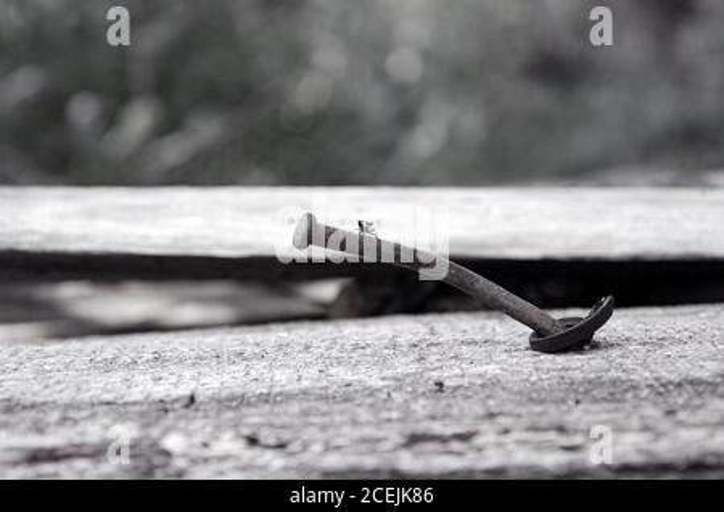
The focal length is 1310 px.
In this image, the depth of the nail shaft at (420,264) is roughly 27 cm.
